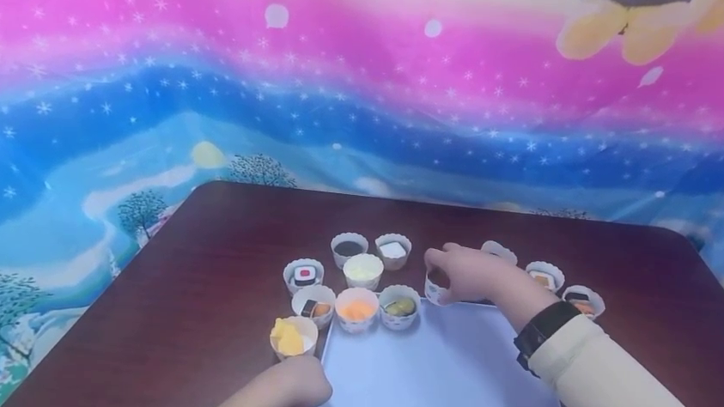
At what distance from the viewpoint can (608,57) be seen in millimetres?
564

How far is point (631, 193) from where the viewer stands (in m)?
0.743

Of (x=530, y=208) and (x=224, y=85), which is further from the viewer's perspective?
(x=530, y=208)

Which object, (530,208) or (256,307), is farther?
(530,208)

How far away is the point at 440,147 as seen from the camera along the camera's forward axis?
693 mm

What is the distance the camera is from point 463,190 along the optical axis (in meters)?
0.781

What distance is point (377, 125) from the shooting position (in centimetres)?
70.6

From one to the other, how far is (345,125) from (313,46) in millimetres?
157

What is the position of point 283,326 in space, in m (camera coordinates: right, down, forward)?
(-0.102, 0.180, 0.553)

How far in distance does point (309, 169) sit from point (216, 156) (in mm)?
189

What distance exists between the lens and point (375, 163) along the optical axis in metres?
0.775

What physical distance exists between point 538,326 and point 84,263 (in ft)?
1.918

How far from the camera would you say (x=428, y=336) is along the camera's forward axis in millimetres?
590

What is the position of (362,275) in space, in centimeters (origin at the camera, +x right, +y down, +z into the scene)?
(0.2, 12.3, 63.4)

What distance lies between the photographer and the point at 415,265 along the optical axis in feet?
2.352

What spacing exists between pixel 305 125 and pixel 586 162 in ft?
1.700

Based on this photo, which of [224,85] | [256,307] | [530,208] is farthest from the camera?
[530,208]

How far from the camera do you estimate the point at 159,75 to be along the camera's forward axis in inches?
27.90

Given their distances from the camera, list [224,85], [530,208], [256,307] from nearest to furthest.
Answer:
[256,307] < [224,85] < [530,208]

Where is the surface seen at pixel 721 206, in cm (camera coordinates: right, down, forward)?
(70.5, 0.8, 74.7)

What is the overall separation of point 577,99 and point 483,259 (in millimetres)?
364

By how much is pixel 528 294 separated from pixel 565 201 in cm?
42.9
